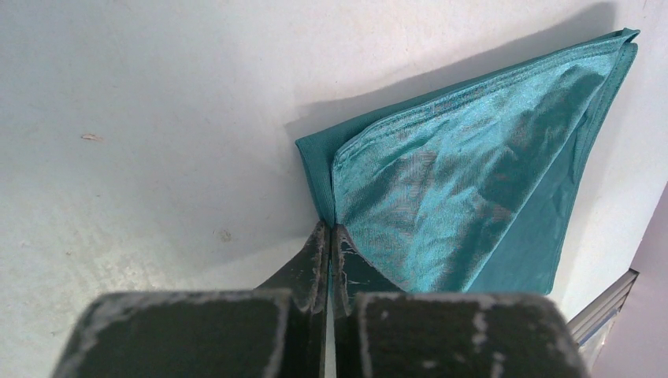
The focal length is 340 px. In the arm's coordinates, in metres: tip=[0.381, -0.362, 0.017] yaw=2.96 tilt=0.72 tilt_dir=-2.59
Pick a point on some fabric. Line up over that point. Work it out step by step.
Fabric: pixel (443, 175)
Going straight down, the gripper lands at: (325, 225)
Error right in the image ≈ 0.075 m
Error up in the image ≈ 0.009 m
Image right, in the arm's axes = (cos(yaw), sin(yaw)) = (cos(2.96), sin(2.96)) = (-0.984, 0.181)
Image up, in the arm's axes = (-sin(yaw), cos(yaw)) = (-0.181, -0.984)
Move = error right × image right + error up × image up = 0.075 × (-0.984, 0.181) + 0.009 × (-0.181, -0.984) = (-0.075, 0.005) m
Target = tip + move = (0.381, -0.362) + (-0.075, 0.005) = (0.306, -0.357) m
Length of the move = √((-0.075)² + 0.005²) = 0.075 m
Lined up already (within 0.02 m)? 0.075 ≥ 0.02, so no
